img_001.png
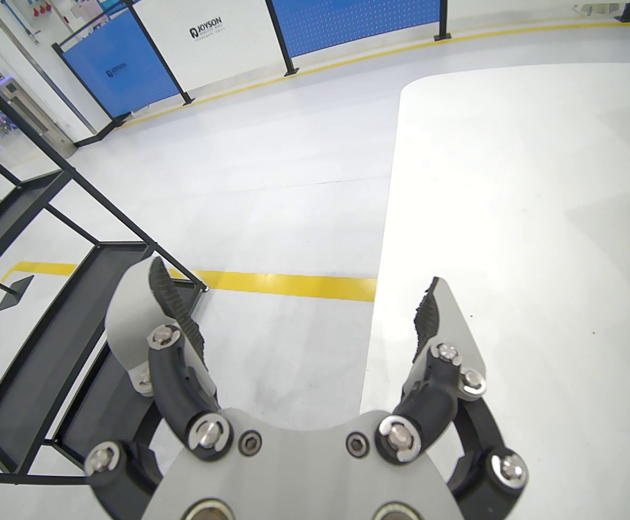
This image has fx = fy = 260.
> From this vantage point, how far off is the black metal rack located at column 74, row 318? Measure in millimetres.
768 mm
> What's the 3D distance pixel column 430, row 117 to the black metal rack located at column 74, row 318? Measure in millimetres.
1126 mm
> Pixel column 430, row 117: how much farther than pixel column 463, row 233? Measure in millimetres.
123 mm
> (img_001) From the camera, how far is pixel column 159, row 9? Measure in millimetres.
2209 mm
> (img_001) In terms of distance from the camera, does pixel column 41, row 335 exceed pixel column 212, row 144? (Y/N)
N
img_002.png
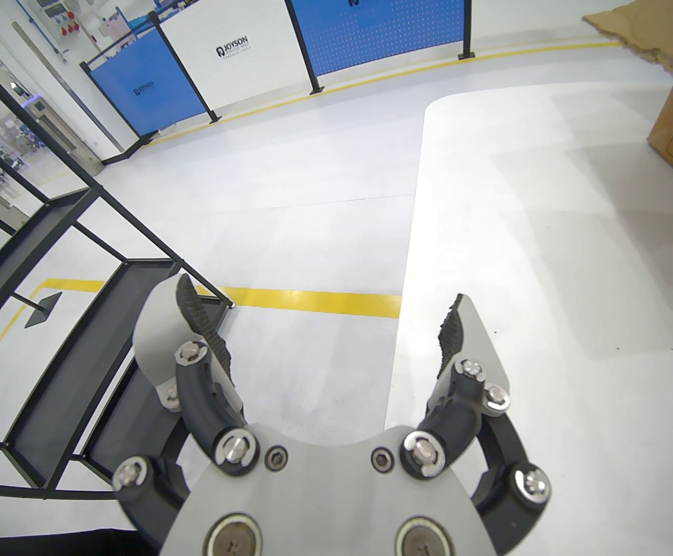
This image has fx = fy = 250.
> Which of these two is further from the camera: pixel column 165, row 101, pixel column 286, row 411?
pixel column 165, row 101
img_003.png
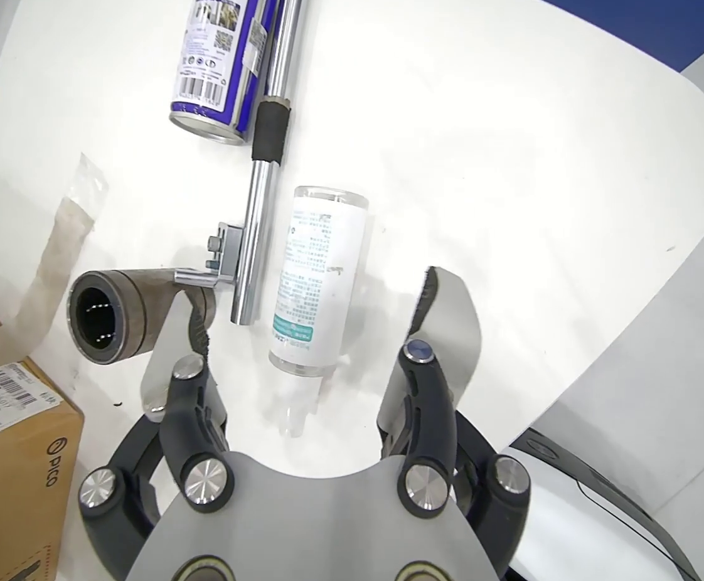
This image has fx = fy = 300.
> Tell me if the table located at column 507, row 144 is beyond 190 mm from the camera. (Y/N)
N
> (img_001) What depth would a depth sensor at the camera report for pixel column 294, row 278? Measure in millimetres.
1072 mm
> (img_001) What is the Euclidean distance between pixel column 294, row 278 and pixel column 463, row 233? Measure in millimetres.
840 mm
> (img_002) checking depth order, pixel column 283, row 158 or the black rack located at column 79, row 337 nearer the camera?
the black rack located at column 79, row 337
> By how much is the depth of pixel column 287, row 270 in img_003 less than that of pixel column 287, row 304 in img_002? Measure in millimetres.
954 mm
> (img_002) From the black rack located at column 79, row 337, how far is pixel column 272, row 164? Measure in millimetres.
1566 mm
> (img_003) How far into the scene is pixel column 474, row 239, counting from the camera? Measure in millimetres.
155 mm
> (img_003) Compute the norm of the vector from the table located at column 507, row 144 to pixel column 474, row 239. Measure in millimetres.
49 mm
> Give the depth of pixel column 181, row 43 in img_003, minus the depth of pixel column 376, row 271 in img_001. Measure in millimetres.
-816 mm
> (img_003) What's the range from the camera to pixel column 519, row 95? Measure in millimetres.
142 mm
